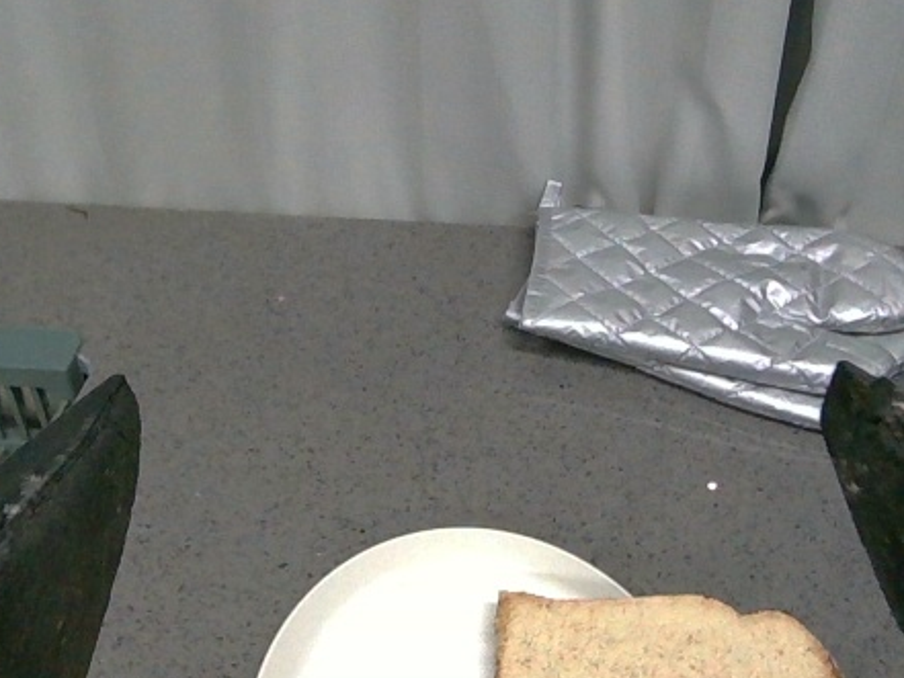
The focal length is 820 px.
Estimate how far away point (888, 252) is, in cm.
55.1
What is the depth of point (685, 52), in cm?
57.4
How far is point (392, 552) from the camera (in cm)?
38.4
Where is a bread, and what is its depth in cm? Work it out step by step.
Location: (656, 658)
Endpoints: (497, 658), (831, 658)
Size in the image = 831 - 497 = 334 px
Actual size: about 13.2 cm
Distance = focal length * actual size / size in the image = 820 * 13.2 / 334 = 32.4 cm
